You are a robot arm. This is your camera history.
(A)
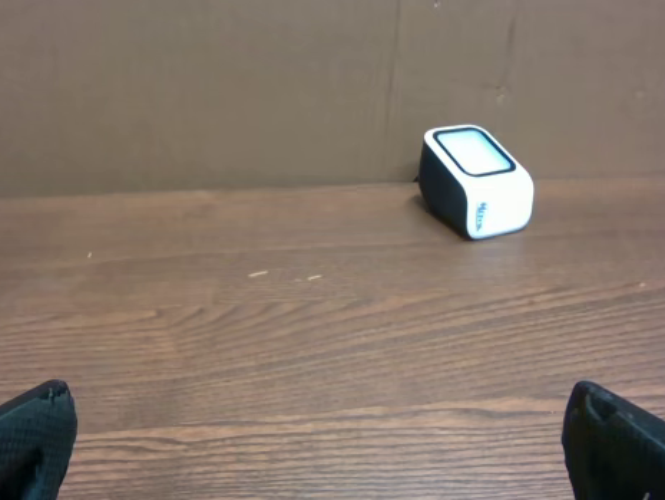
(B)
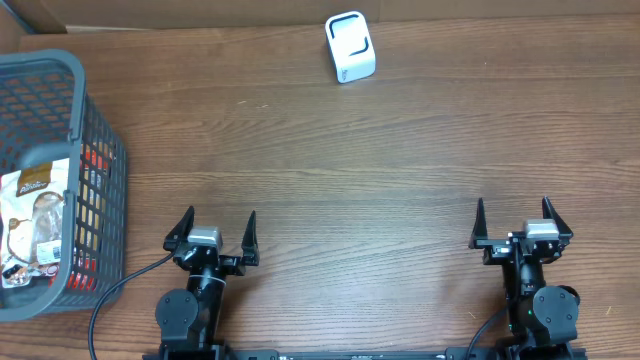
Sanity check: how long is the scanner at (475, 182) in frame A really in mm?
Approximately 148 millimetres.
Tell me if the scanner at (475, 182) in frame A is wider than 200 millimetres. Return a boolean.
False
